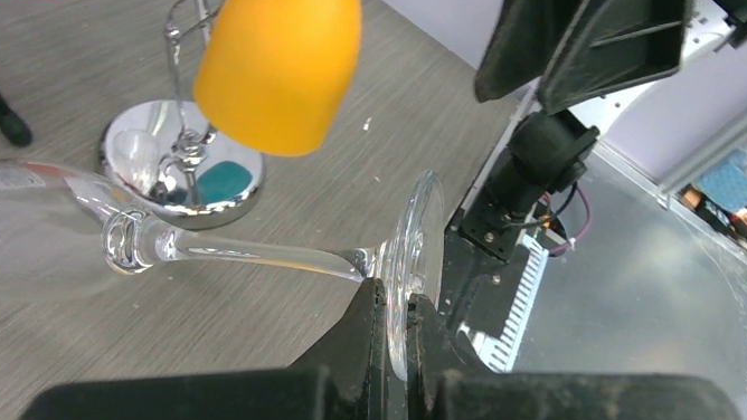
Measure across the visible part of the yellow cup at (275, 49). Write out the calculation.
Physical size ≈ 7.4 cm
Edge pixels: (214, 28), (351, 76)
Size in pixels = √((351 − 214)² + (76 − 28)²) = 145 px
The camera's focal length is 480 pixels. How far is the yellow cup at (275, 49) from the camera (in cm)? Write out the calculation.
Distance from the camera = focal length × physical size ÷ size in pixels = 480 × 7.4 ÷ 145 = 24.5 cm
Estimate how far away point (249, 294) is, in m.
0.421
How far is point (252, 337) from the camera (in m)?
0.401
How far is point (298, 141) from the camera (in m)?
0.278
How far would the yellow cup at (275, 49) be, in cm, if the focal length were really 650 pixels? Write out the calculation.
Distance from the camera = focal length × physical size ÷ size in pixels = 650 × 7.4 ÷ 145 = 33.2 cm
